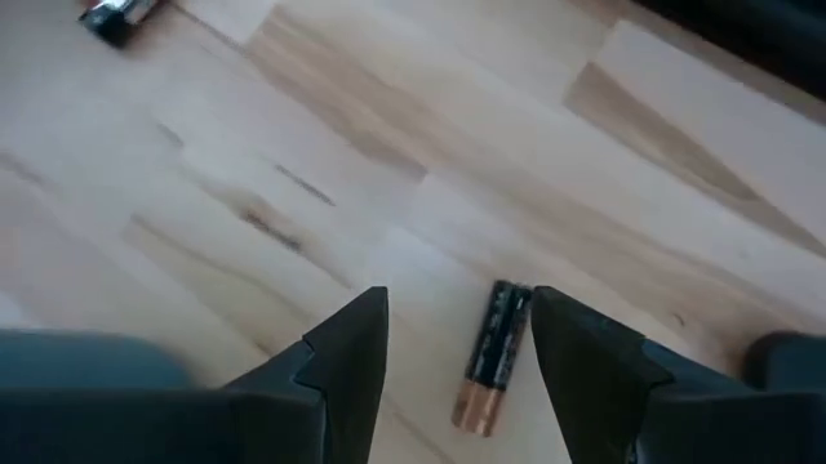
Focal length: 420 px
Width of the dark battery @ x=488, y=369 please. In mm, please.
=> 13mm
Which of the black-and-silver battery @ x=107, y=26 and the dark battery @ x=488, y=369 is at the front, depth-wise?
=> the dark battery
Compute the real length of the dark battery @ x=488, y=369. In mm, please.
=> 49mm
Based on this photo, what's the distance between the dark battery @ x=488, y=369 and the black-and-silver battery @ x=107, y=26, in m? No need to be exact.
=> 0.19m
